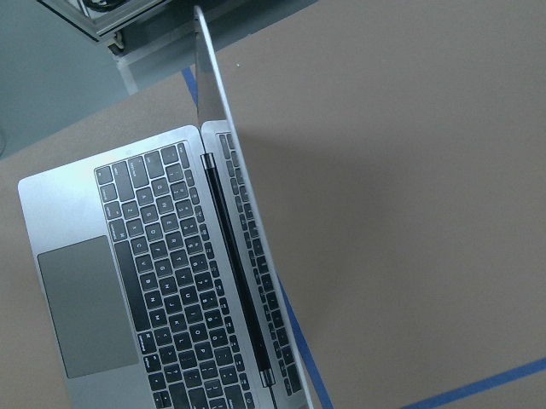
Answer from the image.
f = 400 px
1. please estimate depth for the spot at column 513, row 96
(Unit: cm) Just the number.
36.8
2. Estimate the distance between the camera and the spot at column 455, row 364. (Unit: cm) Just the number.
37.4
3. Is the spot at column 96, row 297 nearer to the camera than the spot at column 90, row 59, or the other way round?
spot at column 96, row 297
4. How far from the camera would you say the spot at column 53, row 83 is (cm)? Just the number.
137.2
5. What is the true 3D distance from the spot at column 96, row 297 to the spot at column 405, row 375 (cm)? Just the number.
32.1
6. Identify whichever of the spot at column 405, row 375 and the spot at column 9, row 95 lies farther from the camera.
spot at column 9, row 95
